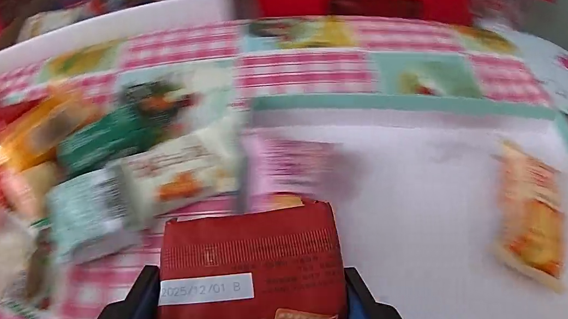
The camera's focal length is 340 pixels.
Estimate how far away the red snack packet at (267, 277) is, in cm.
10.8
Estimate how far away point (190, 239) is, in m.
0.110
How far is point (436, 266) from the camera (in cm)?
18.0
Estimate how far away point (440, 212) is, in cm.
20.0
